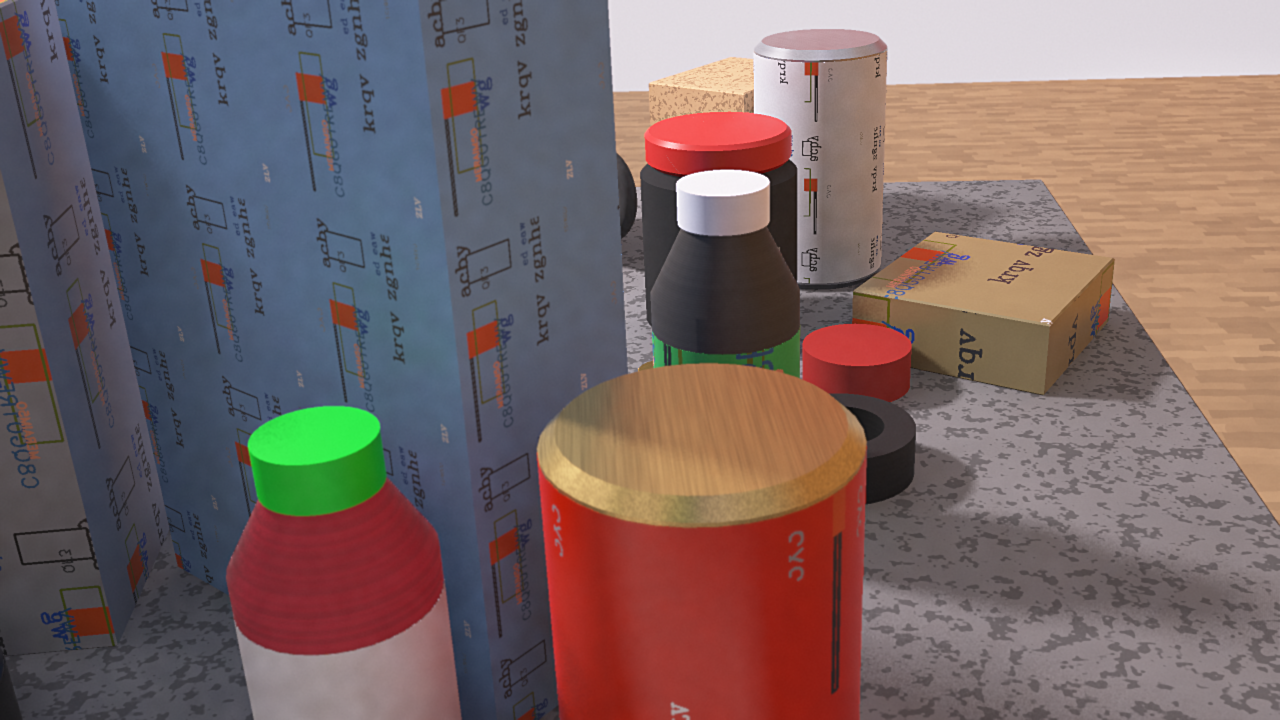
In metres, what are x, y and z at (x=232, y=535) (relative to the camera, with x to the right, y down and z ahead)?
(-0.131, 0.056, 0.422)

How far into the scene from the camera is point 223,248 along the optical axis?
0.366 meters

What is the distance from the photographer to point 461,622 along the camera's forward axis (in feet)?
1.158

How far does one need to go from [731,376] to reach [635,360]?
28.7cm

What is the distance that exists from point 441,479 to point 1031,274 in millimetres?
348

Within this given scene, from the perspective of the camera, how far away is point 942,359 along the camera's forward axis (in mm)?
571

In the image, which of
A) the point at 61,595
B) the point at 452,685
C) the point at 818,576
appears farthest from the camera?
the point at 61,595

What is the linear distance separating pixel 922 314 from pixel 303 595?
34.5 centimetres

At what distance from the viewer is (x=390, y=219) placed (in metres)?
0.313

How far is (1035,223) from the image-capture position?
0.758 meters

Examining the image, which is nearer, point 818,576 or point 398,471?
point 818,576

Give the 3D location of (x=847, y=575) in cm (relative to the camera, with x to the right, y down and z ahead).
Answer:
(4.5, 4.7, 28.8)

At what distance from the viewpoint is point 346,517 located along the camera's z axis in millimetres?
300

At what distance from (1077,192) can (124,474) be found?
347.8 cm

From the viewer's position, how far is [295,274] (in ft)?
1.140

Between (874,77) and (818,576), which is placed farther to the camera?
(874,77)

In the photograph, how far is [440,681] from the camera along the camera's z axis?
0.323 m
